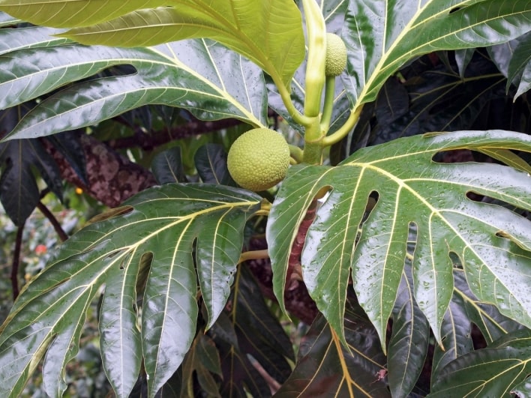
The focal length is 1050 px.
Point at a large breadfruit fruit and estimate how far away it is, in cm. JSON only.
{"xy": [259, 160], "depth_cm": 139.3}
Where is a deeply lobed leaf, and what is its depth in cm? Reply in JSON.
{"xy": [436, 225], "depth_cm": 125.6}
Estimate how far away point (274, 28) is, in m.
1.353
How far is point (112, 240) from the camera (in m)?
1.459
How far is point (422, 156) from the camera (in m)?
1.345
